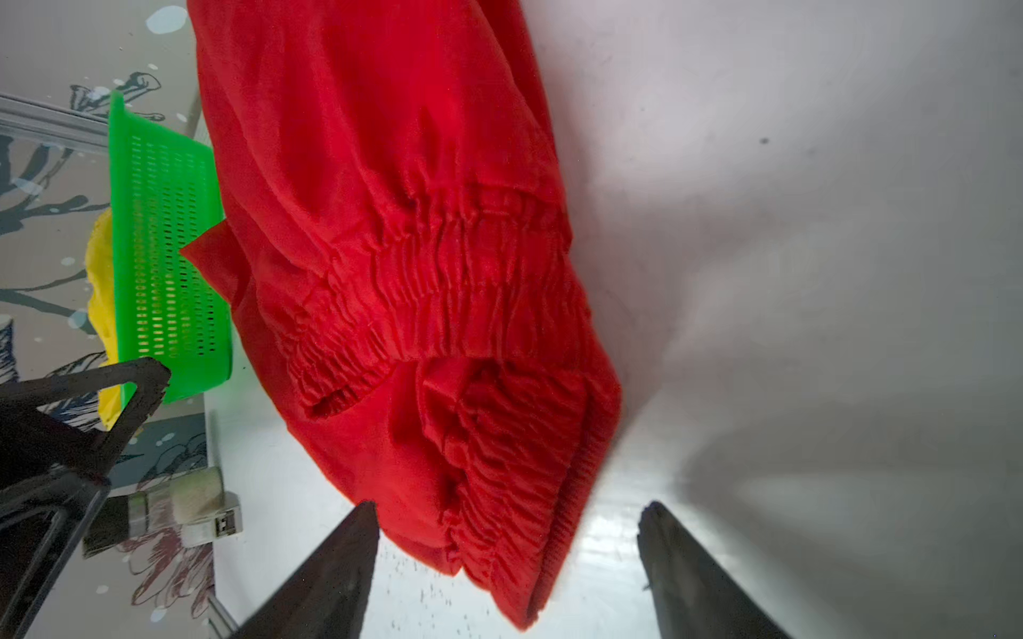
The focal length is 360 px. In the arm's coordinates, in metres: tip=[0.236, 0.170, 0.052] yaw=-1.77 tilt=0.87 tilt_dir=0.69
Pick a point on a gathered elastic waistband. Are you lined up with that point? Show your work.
Gathered elastic waistband: at (443, 277)
Spot straight below the gripper: (553, 491)
Offset right in the picture: about -0.021 m
Offset up in the picture: about 0.061 m
Picture right, in the arm's axes = (cos(yaw), sin(yaw)) = (cos(-1.77), sin(-1.77)) = (-0.198, -0.980)
Picture up, in the arm's axes = (-sin(yaw), cos(yaw)) = (0.980, -0.198)
Move = offset right * picture right + offset up * picture up = -0.021 * (-0.198, -0.980) + 0.061 * (0.980, -0.198) = (0.064, 0.009) m
Goal = tip + move = (0.236, 0.170) + (0.064, 0.009) = (0.300, 0.179) m
Distance to move = sqrt(0.064^2 + 0.009^2) = 0.065 m
Lined up (within 0.02 m)? 0.065 >= 0.02, so no
